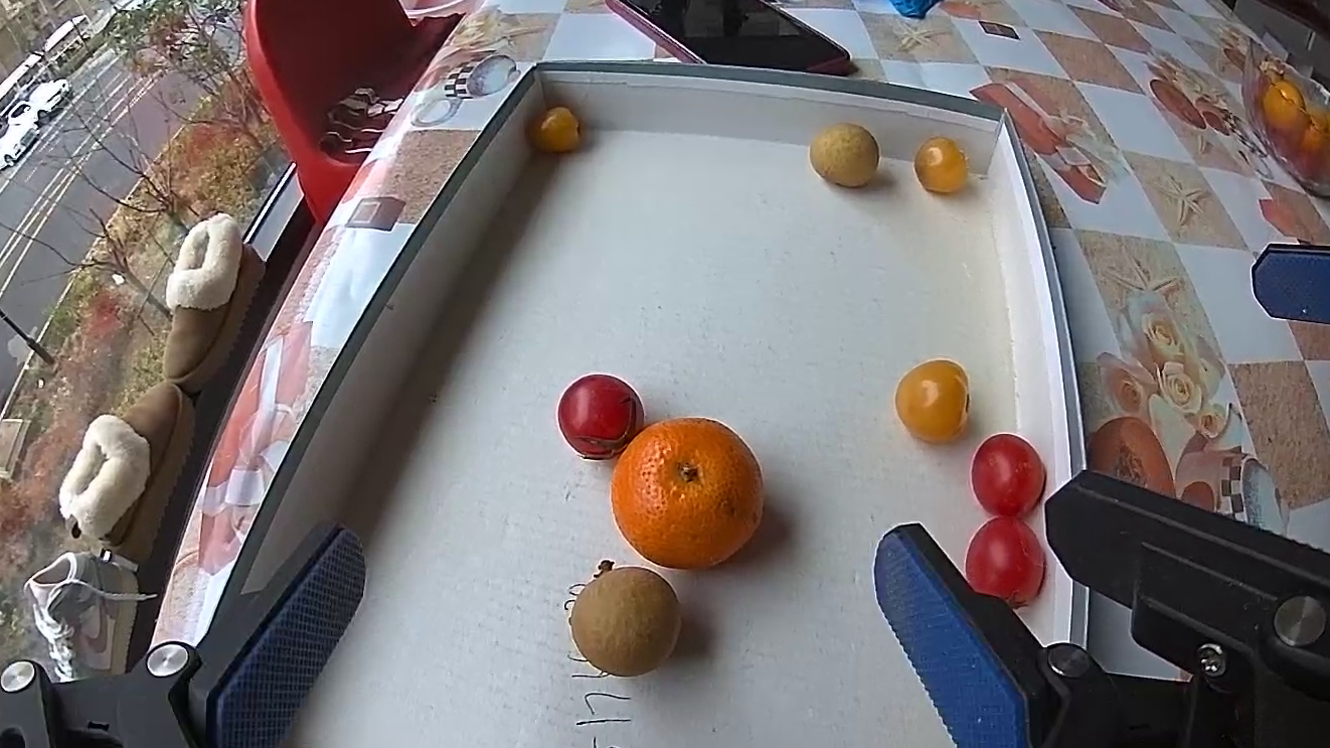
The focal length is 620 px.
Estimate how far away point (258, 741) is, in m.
0.062
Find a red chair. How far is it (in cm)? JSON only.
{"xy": [321, 62], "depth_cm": 75.1}
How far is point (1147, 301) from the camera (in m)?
0.181
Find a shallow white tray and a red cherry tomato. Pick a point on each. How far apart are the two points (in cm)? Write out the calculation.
Shallow white tray: pixel (1029, 286), depth ≈ 17.1 cm
Red cherry tomato: pixel (599, 417), depth ≈ 16.1 cm
Offset across the image ≈ 14.5 cm
Depth offset = 17.1 - 16.1 = 1.0 cm
Total distance = sqrt(offset across the image^2 + depth offset^2) = sqrt(14.5^2 + 1.0^2) = 14.5 cm
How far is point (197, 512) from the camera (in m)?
0.185
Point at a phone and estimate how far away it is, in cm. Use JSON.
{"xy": [726, 21], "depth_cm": 31.2}
